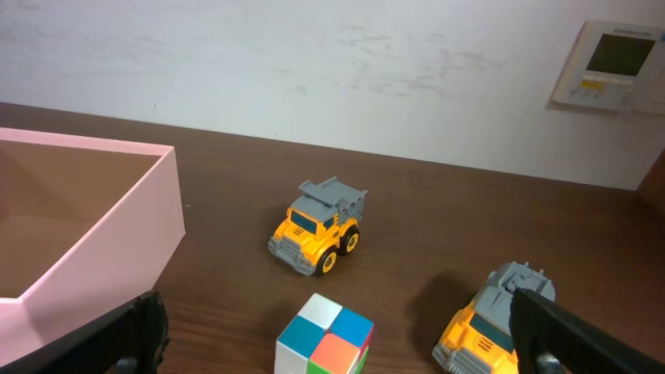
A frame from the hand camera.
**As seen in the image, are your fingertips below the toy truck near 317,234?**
yes

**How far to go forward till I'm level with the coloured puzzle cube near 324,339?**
87 millimetres

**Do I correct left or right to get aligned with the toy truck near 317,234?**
left

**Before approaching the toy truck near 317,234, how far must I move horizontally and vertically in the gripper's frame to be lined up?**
13 millimetres left and 102 millimetres down

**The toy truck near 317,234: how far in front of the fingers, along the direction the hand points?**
198 millimetres

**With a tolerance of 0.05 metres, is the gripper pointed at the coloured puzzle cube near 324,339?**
no

